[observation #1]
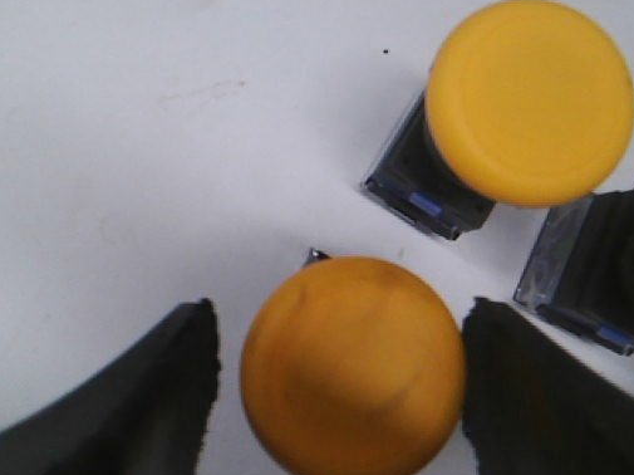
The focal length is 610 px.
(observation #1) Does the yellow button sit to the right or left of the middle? right
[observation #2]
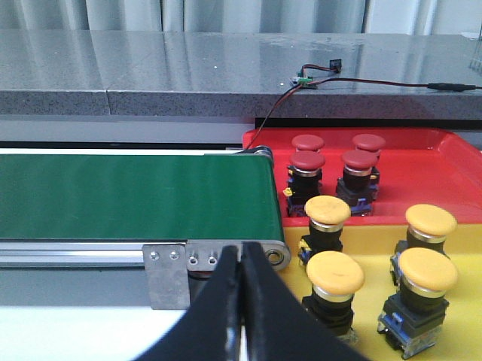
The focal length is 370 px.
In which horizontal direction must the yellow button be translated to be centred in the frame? left
